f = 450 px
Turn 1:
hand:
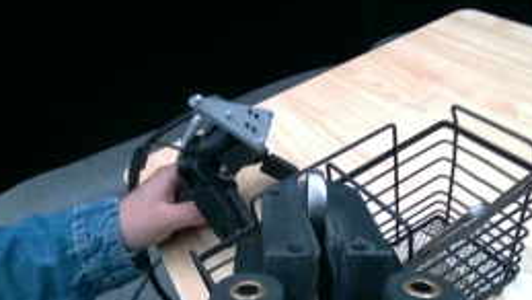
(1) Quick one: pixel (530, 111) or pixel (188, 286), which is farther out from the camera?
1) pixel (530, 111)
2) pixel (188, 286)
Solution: 1)
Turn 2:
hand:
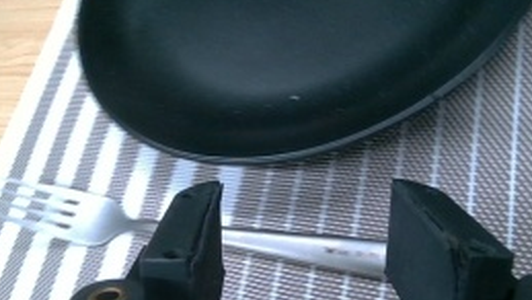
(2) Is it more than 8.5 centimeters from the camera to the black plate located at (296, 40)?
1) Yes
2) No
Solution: 1)
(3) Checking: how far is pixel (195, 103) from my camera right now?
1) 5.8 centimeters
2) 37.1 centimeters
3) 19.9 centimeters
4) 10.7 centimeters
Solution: 3)
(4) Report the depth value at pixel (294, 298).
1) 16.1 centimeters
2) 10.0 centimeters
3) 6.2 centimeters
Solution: 1)
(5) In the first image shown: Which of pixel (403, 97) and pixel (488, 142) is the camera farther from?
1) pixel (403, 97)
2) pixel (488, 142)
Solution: 1)
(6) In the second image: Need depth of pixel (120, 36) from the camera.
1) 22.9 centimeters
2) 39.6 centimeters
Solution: 1)
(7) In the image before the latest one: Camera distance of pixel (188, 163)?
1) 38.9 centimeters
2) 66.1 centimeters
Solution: 1)
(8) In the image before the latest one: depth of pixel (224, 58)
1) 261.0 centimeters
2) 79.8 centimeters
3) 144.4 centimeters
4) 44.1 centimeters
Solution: 3)
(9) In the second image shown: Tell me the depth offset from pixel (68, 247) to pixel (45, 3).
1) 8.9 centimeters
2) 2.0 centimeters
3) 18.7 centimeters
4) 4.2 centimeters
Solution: 1)
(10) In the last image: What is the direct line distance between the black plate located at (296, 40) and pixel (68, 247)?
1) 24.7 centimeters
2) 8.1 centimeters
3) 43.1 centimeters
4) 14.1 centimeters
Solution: 4)
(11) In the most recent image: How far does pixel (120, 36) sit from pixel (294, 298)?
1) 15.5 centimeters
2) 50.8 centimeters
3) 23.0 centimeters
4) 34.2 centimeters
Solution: 1)
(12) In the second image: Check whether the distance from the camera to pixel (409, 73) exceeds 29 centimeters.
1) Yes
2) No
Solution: 2)
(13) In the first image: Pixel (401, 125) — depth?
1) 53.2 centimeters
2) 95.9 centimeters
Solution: 1)
